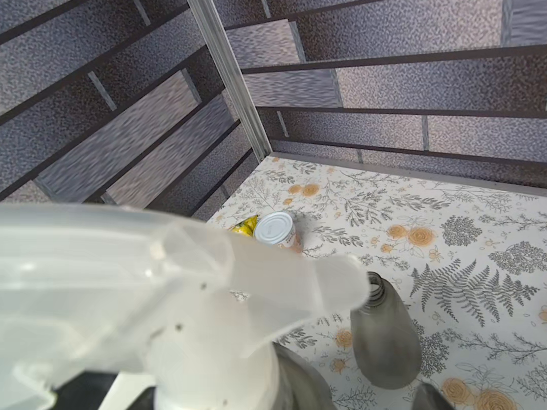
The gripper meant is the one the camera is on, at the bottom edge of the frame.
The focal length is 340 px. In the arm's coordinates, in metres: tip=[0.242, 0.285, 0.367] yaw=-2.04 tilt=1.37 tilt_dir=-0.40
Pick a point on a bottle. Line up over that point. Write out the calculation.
Bottle: pixel (386, 346)
Going straight down, the gripper lands at: (287, 405)
Gap right in the image ≈ 0.028 m
Gap up in the image ≈ 0.161 m
Image right, in the arm's axes = (cos(yaw), sin(yaw)) = (cos(-2.04), sin(-2.04)) = (-0.452, -0.892)
Image up, in the arm's axes = (-sin(yaw), cos(yaw)) = (0.892, -0.452)
Move = gap right × image right + gap up × image up = 0.028 × (-0.452, -0.892) + 0.161 × (0.892, -0.452) = (0.131, -0.098) m
Target = tip + move = (0.242, 0.285) + (0.131, -0.098) = (0.373, 0.187) m
Distance to move = √(0.131² + (-0.098)²) = 0.164 m
Already lined up (within 0.02 m)? 0.164 ≥ 0.02, so no
